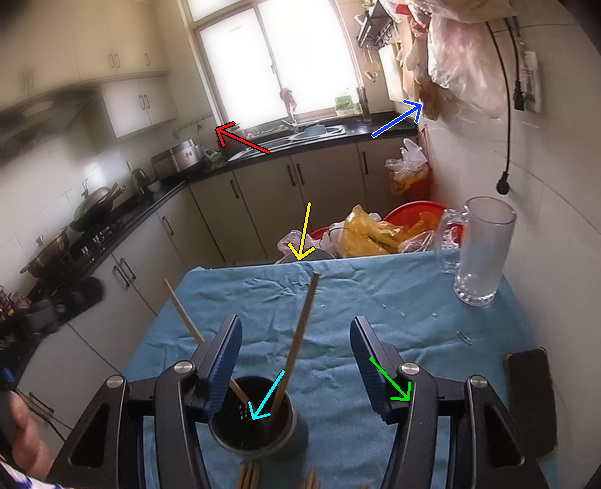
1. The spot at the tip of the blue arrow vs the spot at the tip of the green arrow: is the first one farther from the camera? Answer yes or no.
Yes.
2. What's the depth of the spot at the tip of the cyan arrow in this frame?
The distance between the lens and the spot at the tip of the cyan arrow is 192 mm.
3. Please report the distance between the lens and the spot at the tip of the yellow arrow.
From where the picture was taken, the spot at the tip of the yellow arrow is about 855 mm away.
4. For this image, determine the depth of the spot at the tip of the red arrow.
The depth at the spot at the tip of the red arrow is 1763 mm.
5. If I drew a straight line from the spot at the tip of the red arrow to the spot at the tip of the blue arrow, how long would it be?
The distance from the spot at the tip of the red arrow to the spot at the tip of the blue arrow is 1579 mm.
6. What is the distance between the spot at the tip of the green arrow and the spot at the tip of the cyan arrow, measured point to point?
The real-world distance between the spot at the tip of the green arrow and the spot at the tip of the cyan arrow is approximately 197 mm.
